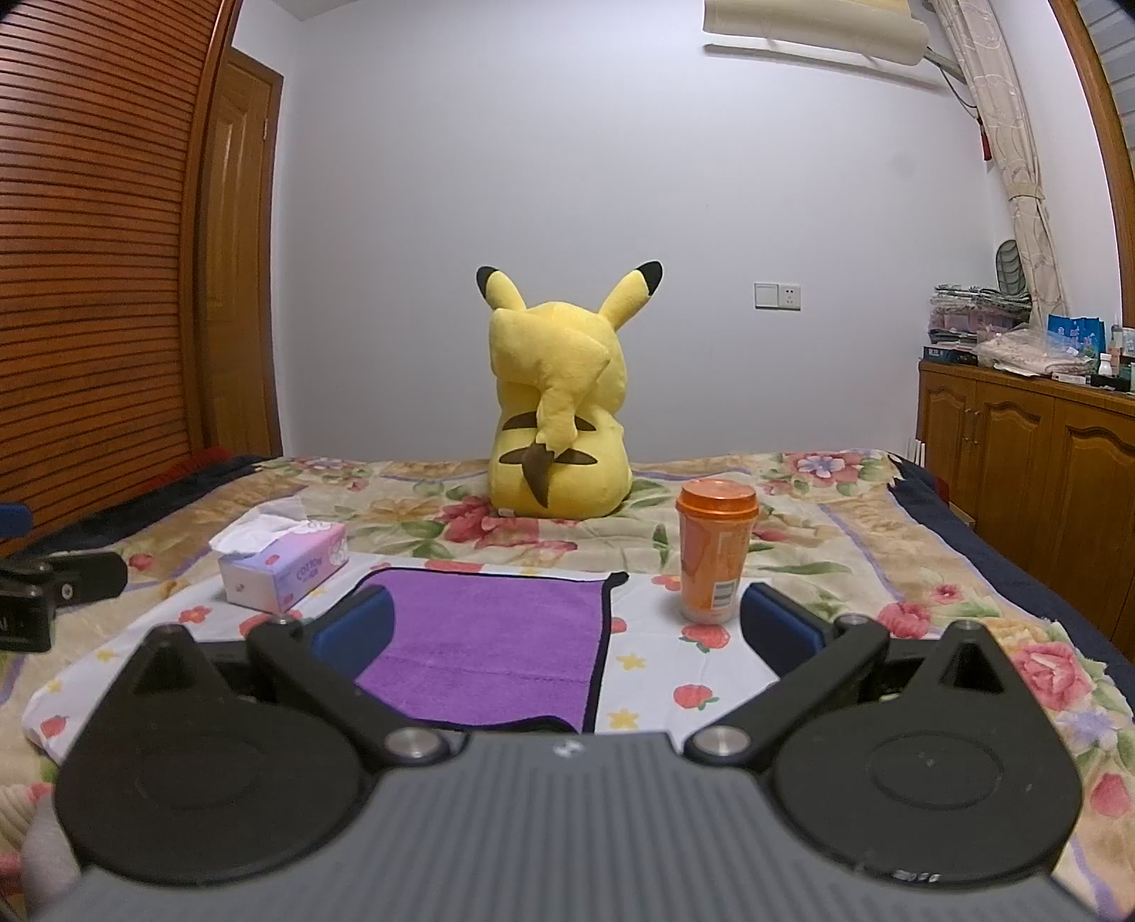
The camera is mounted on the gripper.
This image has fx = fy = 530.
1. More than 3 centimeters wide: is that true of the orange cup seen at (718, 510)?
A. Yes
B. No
A. Yes
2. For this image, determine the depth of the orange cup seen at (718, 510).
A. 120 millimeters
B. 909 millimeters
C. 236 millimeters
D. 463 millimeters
D. 463 millimeters
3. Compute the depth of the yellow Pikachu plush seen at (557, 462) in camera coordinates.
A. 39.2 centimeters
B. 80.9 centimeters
B. 80.9 centimeters
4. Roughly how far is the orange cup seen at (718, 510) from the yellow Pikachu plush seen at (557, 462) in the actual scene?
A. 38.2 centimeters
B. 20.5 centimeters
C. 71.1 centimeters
A. 38.2 centimeters
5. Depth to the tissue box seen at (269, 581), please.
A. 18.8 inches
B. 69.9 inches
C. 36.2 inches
A. 18.8 inches
